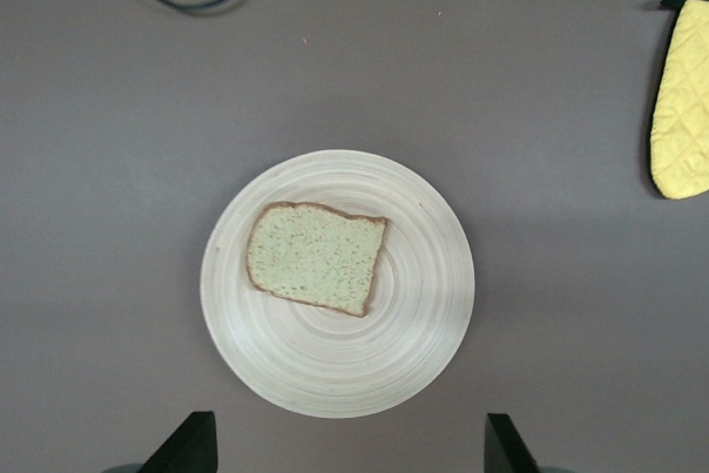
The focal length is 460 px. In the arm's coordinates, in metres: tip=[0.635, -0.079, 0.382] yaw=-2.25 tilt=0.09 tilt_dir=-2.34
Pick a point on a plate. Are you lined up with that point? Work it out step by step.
Plate: pixel (317, 362)
Going straight down, the gripper lands at: (341, 294)
Error right in the image ~ -0.031 m
Error up in the image ~ -0.082 m
Image right, in the arm's axes = (cos(yaw), sin(yaw)) = (cos(-2.25), sin(-2.25)) = (-0.628, -0.778)
Image up, in the arm's axes = (-sin(yaw), cos(yaw)) = (0.778, -0.628)
Move = error right * image right + error up * image up = -0.031 * (-0.628, -0.778) + (-0.082) * (0.778, -0.628) = (-0.044, 0.076) m
Goal = tip + move = (0.635, -0.079) + (-0.044, 0.076) = (0.591, -0.003) m
Distance to move = sqrt((-0.044)**2 + 0.076**2) = 0.088 m
Lined up (within 0.02 m)? 0.088 >= 0.02, so no
